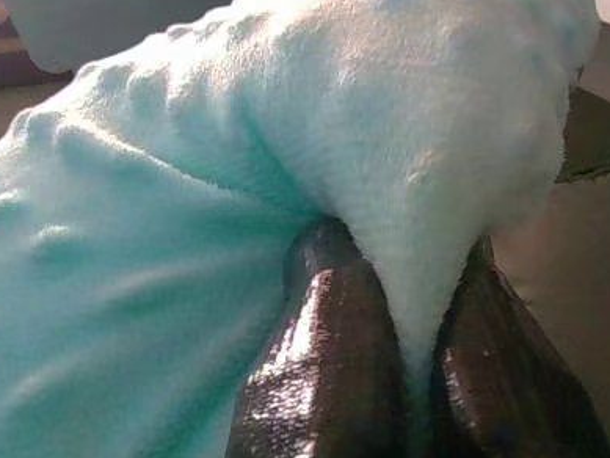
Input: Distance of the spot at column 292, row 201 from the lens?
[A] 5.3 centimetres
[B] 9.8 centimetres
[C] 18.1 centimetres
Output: [B] 9.8 centimetres
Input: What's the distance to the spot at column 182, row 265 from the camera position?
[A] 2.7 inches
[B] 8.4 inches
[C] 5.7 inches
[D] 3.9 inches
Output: [D] 3.9 inches
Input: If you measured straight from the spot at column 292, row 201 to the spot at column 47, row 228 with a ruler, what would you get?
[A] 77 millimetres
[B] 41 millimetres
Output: [B] 41 millimetres
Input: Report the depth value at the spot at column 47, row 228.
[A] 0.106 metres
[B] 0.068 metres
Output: [A] 0.106 metres
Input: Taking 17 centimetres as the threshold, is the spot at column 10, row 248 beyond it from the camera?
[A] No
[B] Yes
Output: [A] No
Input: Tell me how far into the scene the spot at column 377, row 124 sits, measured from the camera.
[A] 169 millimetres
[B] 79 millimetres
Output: [B] 79 millimetres
